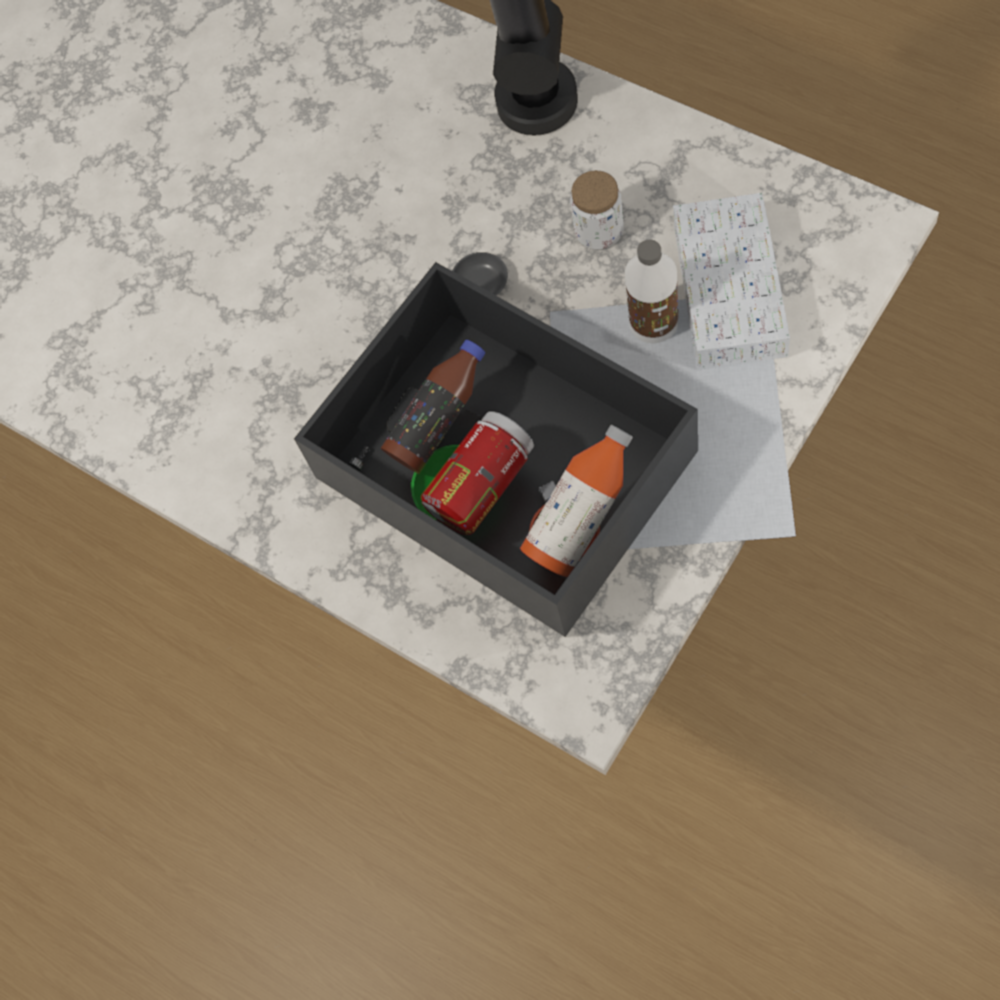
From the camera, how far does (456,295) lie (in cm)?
204.5

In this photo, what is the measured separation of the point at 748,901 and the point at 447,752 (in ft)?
1.94

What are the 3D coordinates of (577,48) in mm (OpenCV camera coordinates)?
(170, -989, 3416)

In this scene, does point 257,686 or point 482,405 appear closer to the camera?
point 482,405

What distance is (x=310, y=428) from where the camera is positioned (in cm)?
194.4

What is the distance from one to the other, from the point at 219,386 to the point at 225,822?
40.36 inches

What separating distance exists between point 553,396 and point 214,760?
3.900 feet

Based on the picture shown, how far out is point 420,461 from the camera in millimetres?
1956

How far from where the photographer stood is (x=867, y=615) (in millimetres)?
2830

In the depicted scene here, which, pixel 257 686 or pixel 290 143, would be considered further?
pixel 257 686

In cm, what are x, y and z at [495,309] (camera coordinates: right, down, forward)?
(-0.6, -24.4, 200.1)

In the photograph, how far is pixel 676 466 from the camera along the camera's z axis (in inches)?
76.49

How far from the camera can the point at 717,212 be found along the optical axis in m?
2.07

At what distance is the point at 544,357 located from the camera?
6.672 feet

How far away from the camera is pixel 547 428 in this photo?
2.03 meters

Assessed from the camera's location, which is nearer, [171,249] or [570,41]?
[171,249]

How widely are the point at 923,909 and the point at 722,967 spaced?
351 mm
